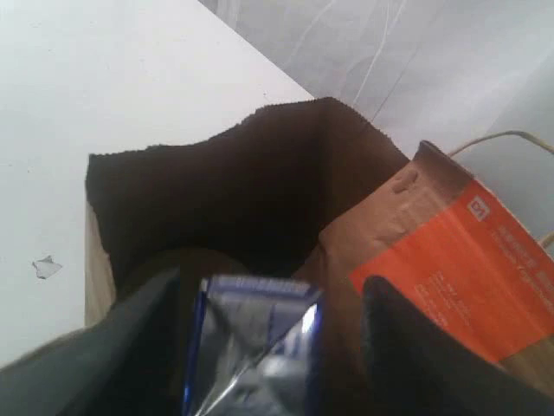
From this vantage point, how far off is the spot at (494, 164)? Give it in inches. 24.4 in.
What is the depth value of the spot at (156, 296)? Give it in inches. I'd estimate 3.8 in.
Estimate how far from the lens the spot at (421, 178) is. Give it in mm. It's 205 mm away.
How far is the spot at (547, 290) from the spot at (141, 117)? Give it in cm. The distance is about 49.5 cm.
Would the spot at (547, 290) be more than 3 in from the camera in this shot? Yes.
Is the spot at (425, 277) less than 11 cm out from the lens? No.
